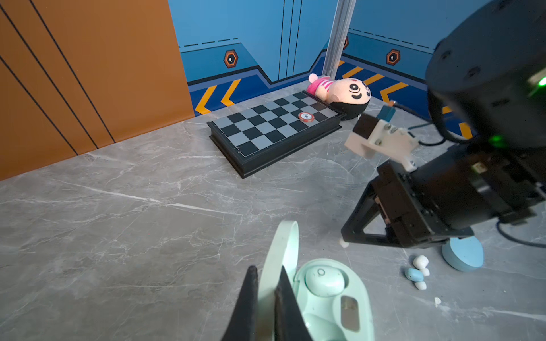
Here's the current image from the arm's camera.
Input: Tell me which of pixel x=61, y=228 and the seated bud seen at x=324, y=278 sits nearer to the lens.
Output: seated bud seen at x=324, y=278
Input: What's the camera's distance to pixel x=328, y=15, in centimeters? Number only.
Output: 67.7
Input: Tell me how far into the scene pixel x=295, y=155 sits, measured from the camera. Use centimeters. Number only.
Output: 43.8
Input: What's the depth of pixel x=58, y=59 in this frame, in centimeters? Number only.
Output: 33.7
